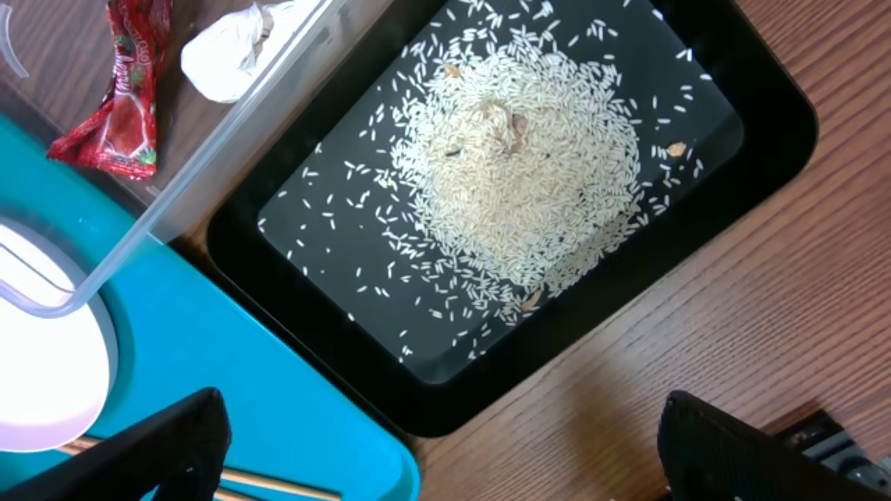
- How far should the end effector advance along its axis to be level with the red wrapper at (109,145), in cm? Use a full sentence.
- For the fingertips to be even with the red wrapper at (109,145), the arm must advance 19.1 centimeters.
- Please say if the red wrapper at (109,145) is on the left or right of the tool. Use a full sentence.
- Aligning the TCP with the red wrapper at (109,145) requires a shift to the left.
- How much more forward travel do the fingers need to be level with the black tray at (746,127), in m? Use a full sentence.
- In the gripper's forward direction, the gap from the tips to the black tray at (746,127) measures 0.176 meters.
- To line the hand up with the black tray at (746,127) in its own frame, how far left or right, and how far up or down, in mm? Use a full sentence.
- The in-plane displacement from the gripper axis to the black tray at (746,127) amounts to 164 millimeters right and 30 millimeters up.
